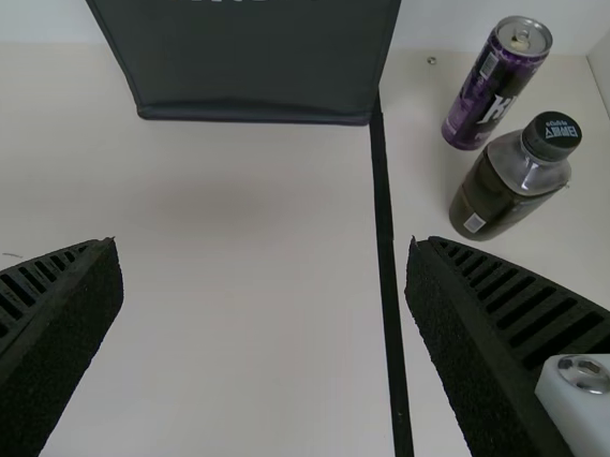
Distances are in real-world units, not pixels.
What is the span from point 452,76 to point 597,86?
20.0 cm

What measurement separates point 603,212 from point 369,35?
0.346 m

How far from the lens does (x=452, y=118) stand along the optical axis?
503mm

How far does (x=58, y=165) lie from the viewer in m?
0.496

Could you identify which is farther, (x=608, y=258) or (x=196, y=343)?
(x=608, y=258)

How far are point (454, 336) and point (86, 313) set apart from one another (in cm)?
8.0

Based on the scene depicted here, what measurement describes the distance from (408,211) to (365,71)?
16.4cm

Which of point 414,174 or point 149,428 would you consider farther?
point 414,174

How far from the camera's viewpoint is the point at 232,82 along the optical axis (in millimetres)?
468

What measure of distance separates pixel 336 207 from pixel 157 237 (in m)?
0.204

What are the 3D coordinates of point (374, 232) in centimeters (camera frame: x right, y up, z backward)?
(7.8, -0.4, -47.7)

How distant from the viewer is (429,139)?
1.746 ft

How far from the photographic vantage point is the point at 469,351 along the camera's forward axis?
78 millimetres

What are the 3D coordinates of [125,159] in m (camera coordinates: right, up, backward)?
(-0.217, 0.084, -0.503)

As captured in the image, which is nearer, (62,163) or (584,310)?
(584,310)

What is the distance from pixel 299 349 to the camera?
421mm

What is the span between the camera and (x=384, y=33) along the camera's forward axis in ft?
1.345

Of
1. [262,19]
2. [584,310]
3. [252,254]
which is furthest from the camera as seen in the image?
[252,254]

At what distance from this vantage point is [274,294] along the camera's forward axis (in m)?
0.443

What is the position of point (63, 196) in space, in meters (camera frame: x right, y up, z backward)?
(-0.280, 0.037, -0.479)

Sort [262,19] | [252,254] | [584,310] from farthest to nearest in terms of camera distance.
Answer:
[252,254], [262,19], [584,310]

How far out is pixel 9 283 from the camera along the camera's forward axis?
0.088m

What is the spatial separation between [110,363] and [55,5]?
0.456 metres
